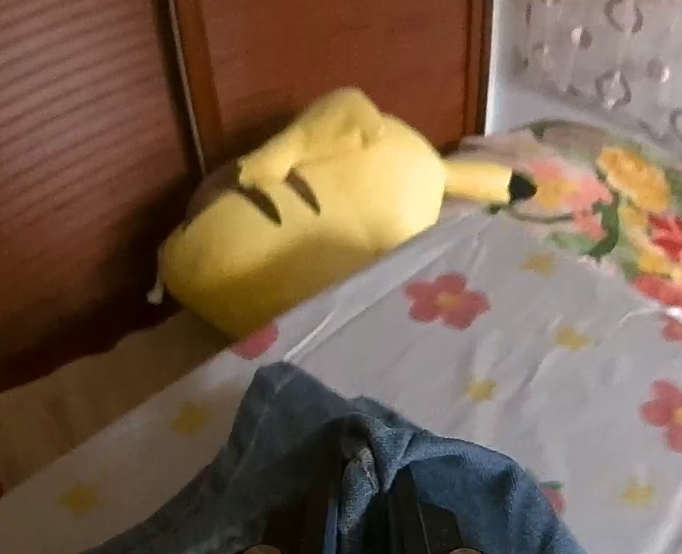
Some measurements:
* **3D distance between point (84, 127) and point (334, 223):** 37.0cm
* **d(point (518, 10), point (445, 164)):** 155.3cm
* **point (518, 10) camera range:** 172.3cm
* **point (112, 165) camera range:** 63.2cm
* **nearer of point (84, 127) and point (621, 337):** Point (621, 337)
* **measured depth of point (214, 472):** 20.0cm
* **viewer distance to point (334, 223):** 54.8cm
